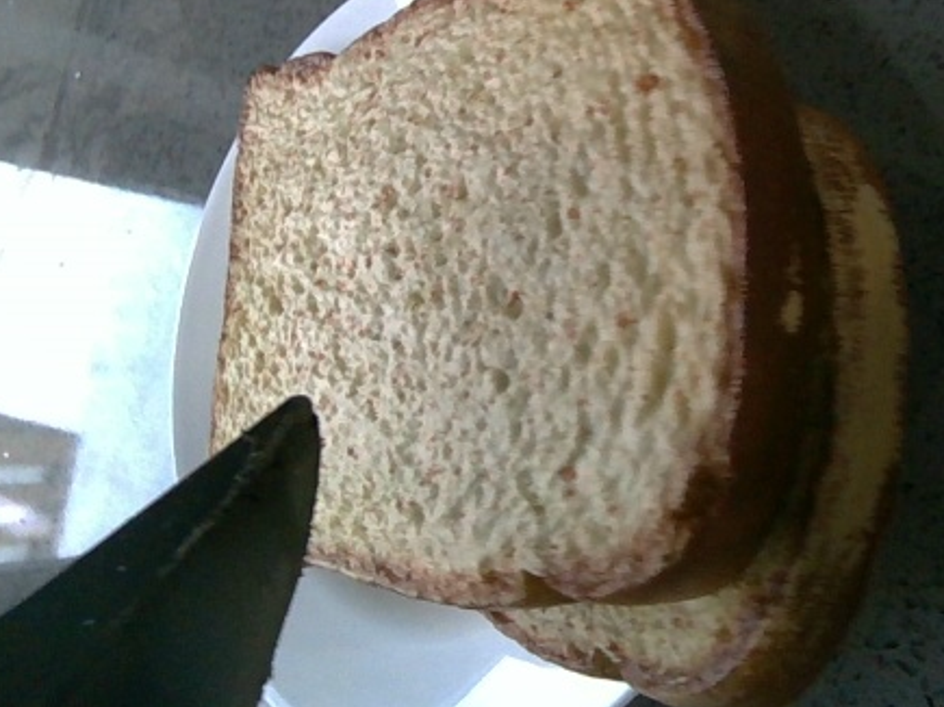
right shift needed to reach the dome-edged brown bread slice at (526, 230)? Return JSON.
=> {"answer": false}
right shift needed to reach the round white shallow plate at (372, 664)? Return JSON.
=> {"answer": false}
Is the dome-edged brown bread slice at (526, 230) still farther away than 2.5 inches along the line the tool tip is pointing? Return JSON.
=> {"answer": false}
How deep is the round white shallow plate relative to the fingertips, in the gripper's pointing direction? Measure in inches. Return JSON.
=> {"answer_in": 1.7}
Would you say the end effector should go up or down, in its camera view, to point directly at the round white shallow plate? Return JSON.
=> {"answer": "down"}
